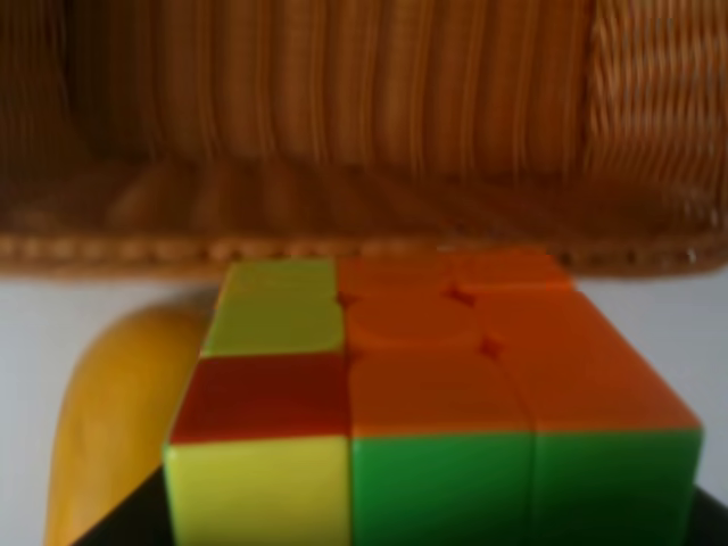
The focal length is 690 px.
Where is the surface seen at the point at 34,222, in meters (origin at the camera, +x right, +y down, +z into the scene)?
(-0.099, -0.014, 0.210)

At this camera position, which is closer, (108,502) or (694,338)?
(108,502)

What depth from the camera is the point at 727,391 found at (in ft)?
1.167

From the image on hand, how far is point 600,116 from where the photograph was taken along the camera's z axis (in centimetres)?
30.6

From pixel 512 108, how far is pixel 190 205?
5.97 inches

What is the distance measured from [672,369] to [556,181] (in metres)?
0.118

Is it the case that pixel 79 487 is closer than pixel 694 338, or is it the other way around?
pixel 79 487

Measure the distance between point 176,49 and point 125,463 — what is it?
0.531ft

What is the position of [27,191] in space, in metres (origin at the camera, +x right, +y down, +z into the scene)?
(-0.111, -0.026, 0.231)

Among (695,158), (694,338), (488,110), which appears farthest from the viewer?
(694,338)

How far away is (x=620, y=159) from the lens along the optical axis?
0.300m

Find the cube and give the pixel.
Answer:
(432, 398)

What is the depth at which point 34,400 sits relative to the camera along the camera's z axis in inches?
11.37

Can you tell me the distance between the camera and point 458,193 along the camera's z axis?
0.285 metres

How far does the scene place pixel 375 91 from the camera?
299 millimetres

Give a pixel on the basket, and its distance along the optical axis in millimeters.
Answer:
(342, 149), 301 millimeters

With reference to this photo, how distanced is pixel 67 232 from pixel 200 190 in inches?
2.32

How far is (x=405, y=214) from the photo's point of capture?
9.97 inches

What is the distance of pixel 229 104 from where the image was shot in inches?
11.39
